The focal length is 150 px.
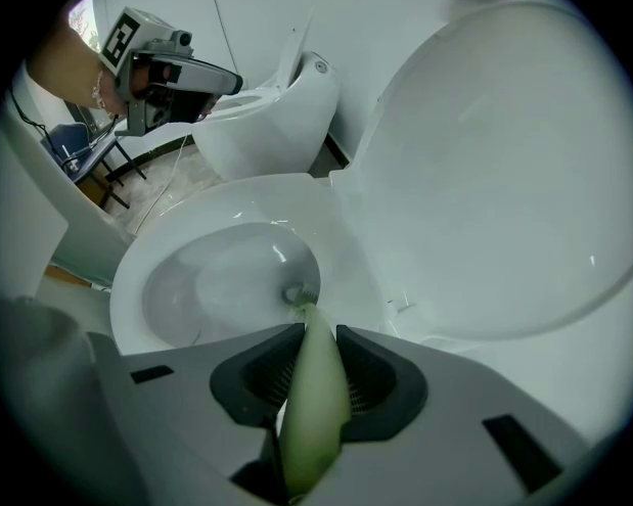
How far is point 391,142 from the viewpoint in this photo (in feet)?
0.627

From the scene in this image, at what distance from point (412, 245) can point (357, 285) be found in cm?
9.8

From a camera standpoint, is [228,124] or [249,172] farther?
[249,172]

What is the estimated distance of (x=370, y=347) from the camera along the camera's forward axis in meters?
0.073

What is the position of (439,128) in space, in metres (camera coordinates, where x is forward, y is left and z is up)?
(0.123, -0.146, 0.149)

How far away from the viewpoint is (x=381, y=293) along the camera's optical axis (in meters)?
0.200

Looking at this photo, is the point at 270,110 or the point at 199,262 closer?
the point at 199,262

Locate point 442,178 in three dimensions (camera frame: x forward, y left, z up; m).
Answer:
(0.142, -0.149, 0.089)

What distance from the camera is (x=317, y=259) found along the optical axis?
0.238 metres

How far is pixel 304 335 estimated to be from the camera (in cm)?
10.6

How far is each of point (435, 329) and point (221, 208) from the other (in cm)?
36.7

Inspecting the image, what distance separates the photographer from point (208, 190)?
0.221m

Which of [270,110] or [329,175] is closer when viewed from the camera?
[329,175]

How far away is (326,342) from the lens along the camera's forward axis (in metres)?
0.102

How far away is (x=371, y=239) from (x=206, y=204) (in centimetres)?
27.7

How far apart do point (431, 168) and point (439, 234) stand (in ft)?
0.278

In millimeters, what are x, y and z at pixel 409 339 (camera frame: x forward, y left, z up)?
(164, -118, -111)

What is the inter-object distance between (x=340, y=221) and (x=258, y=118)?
1.722ft

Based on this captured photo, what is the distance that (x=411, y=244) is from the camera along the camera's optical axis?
20.0 cm

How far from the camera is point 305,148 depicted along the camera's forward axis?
2.041ft

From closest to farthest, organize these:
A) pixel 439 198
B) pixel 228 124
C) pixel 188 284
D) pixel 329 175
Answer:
pixel 439 198
pixel 329 175
pixel 188 284
pixel 228 124

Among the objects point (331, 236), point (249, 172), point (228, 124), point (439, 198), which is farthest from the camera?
point (249, 172)

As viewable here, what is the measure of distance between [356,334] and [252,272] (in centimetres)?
33.7
